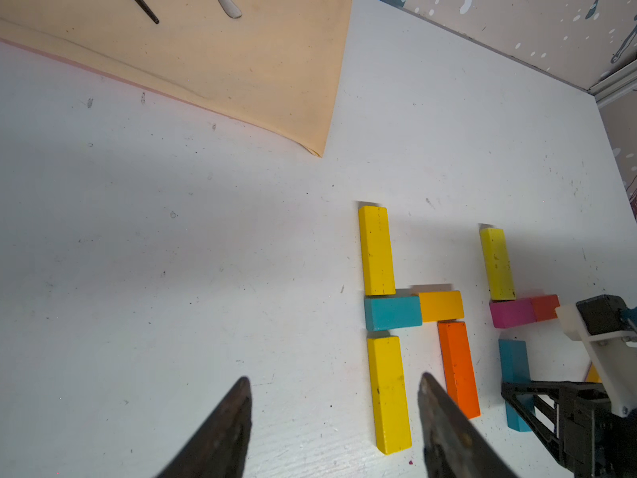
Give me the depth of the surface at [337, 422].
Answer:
It's about 0.242 metres away.
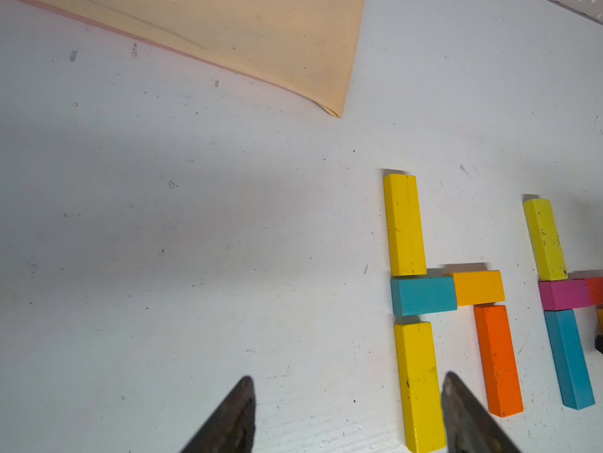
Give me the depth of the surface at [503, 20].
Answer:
It's about 0.391 metres away.
